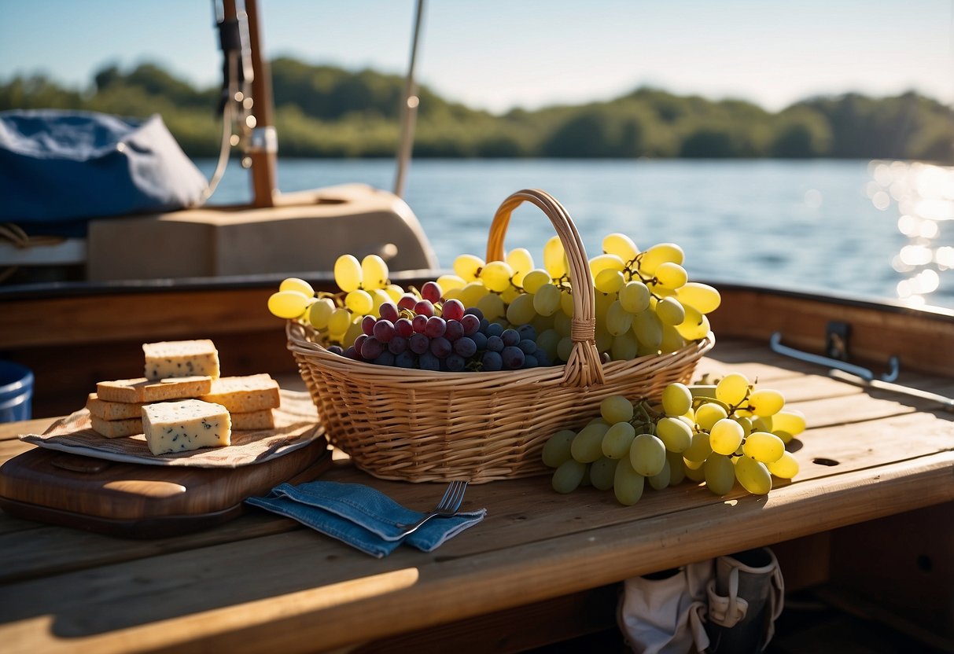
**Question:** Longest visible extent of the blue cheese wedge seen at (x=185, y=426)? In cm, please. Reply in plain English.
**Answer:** Looks like 6.5 cm.

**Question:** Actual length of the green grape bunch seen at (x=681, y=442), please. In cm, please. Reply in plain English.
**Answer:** Looks like 19.7 cm.

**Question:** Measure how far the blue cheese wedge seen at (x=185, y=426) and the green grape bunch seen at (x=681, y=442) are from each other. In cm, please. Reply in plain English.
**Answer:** approx 36.4 cm

